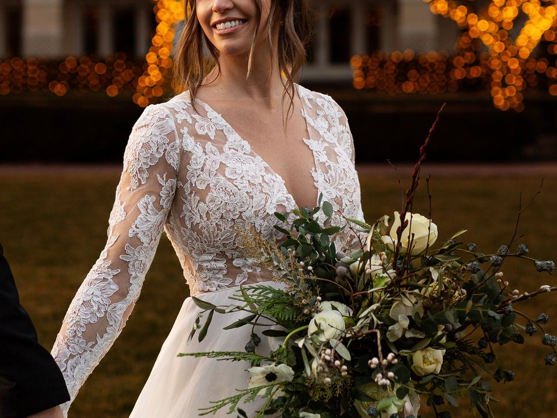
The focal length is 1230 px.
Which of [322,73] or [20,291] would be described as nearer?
[20,291]

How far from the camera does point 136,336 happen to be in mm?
7782

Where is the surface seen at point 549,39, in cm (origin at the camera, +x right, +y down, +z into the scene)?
(474, -297, 2146)

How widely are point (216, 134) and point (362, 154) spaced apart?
12577mm

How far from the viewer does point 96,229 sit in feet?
36.1

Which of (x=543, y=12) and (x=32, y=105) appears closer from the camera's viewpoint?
(x=32, y=105)

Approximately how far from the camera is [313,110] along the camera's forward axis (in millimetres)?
3343

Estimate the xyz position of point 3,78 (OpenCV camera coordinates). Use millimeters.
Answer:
(-6052, -2866, 26761)

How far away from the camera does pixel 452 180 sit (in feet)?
45.7

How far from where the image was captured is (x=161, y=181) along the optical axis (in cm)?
308

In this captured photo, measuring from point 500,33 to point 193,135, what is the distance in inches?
665

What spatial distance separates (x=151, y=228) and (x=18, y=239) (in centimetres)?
774

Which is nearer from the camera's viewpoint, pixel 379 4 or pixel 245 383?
pixel 245 383

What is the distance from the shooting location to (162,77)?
21428 mm

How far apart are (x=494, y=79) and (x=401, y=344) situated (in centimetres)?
1760

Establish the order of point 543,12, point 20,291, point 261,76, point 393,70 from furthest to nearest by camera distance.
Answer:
point 393,70 → point 543,12 → point 20,291 → point 261,76

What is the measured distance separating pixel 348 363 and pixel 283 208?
56 centimetres

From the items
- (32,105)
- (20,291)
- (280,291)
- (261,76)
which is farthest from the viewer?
(32,105)

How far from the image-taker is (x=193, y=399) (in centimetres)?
303

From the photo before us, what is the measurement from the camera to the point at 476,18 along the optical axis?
20604 mm

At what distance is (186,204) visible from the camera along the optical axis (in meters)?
3.08

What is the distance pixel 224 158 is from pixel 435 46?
2834 cm

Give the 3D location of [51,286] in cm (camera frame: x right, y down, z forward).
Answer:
(-165, 56, 898)
